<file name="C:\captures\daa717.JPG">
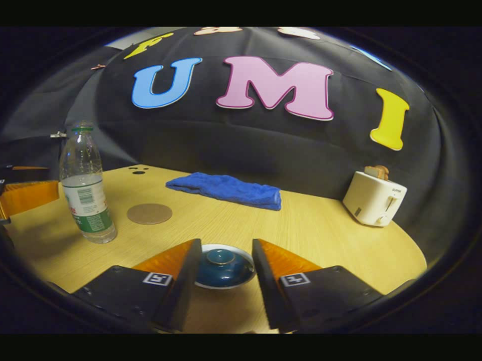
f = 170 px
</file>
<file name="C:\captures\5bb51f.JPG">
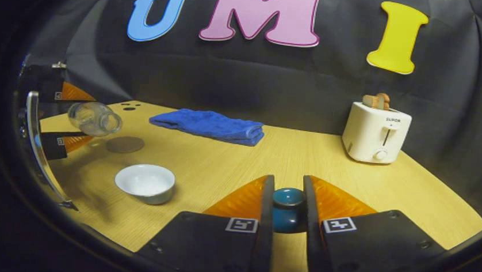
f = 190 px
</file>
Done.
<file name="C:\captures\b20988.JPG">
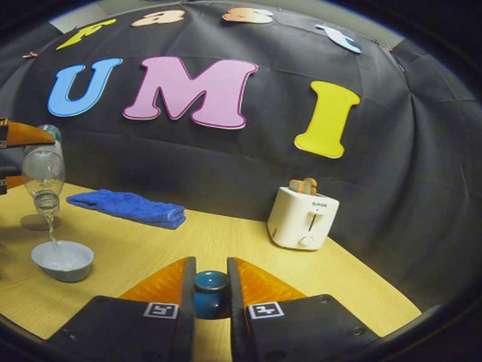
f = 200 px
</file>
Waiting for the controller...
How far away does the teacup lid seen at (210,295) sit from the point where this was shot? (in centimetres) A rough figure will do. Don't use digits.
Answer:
ten centimetres
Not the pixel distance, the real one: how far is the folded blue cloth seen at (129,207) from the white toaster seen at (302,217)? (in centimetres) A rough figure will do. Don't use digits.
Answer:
forty-eight centimetres
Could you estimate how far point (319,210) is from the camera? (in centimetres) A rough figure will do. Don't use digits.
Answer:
forty-one centimetres
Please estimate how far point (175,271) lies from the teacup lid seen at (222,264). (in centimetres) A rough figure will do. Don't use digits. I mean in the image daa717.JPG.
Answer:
six centimetres
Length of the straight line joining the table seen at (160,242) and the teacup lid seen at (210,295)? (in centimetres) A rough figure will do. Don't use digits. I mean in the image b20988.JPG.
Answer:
thirty-three centimetres
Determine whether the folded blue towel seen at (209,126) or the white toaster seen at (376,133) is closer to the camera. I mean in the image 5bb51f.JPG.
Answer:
the white toaster
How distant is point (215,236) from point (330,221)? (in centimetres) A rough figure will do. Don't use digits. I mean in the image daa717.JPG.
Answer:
thirty-three centimetres
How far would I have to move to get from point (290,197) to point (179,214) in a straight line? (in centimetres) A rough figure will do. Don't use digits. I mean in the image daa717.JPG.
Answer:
forty centimetres
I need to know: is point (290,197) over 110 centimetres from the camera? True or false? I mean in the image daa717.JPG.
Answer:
false
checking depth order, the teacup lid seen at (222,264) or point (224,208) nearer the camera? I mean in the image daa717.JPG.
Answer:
the teacup lid seen at (222,264)
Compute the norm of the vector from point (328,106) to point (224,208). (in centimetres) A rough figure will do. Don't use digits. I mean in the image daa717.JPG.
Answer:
fifty-four centimetres
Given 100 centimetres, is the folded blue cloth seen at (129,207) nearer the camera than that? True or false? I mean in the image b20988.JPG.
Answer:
true
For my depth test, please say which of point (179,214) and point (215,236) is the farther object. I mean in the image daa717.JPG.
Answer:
point (179,214)
